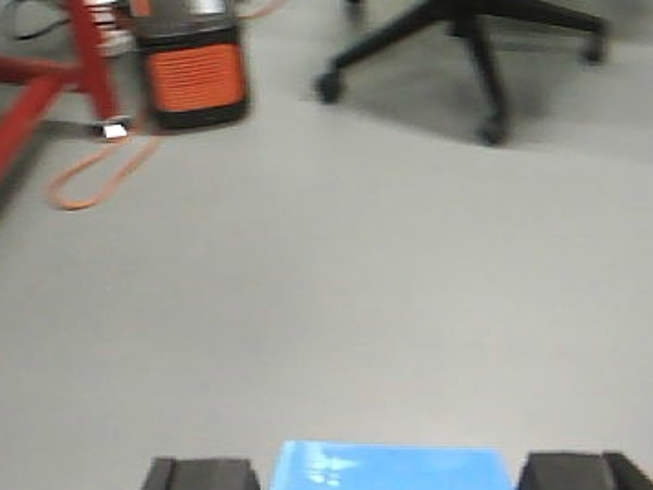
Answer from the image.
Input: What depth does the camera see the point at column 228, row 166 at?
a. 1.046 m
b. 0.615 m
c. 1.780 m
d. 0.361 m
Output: c.
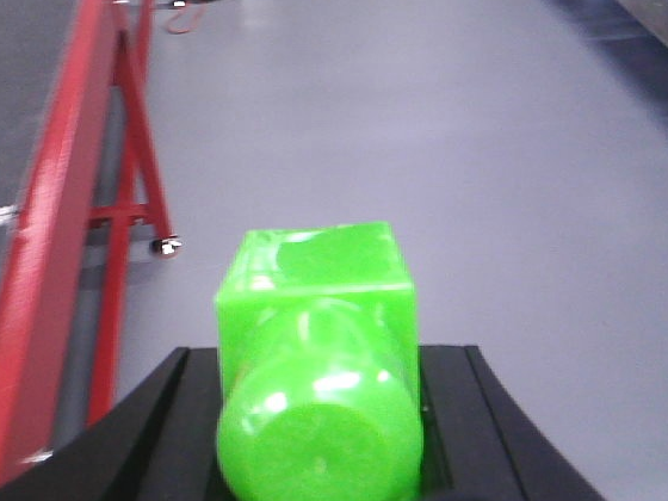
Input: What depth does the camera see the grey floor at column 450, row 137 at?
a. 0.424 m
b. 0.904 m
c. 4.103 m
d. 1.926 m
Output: d.
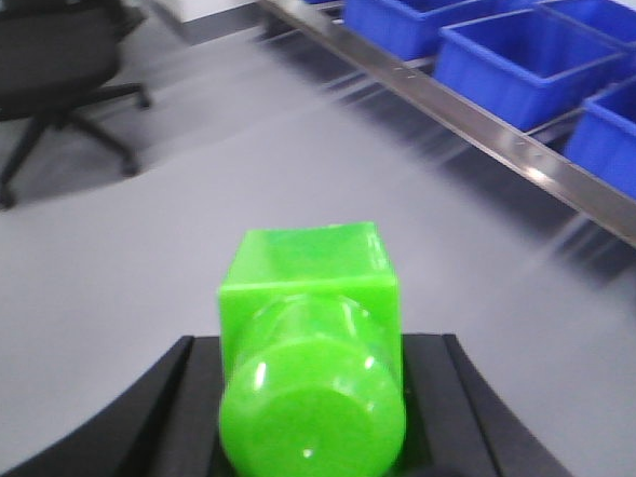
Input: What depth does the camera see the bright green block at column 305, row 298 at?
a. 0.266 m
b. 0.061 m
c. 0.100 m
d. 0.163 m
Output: c.
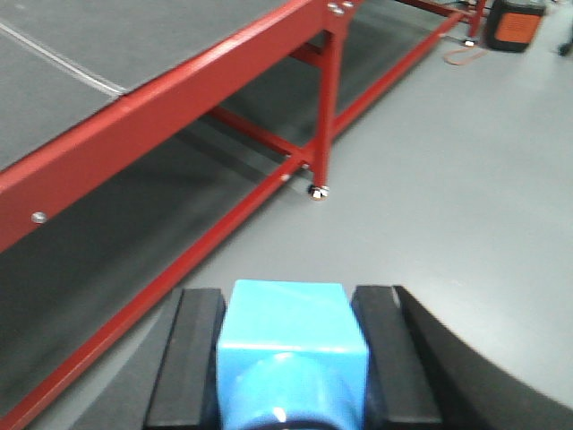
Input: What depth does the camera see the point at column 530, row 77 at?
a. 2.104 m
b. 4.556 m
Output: a.
